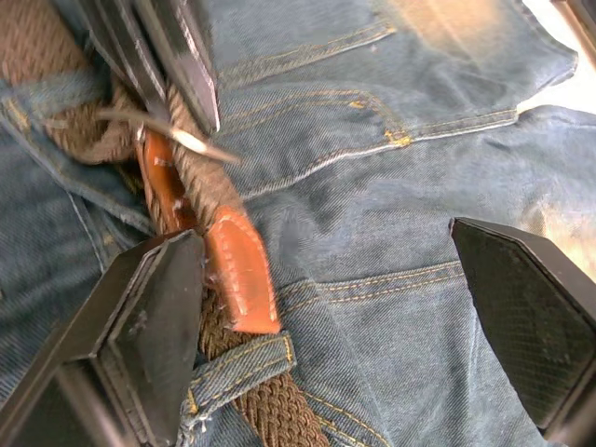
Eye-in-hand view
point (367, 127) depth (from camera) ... 8.2 inches
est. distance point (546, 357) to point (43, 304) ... 5.3 inches
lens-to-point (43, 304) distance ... 4.5 inches
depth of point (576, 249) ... 10.5 inches
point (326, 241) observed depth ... 6.9 inches
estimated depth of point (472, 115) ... 9.9 inches
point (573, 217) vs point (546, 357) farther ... Point (573, 217)
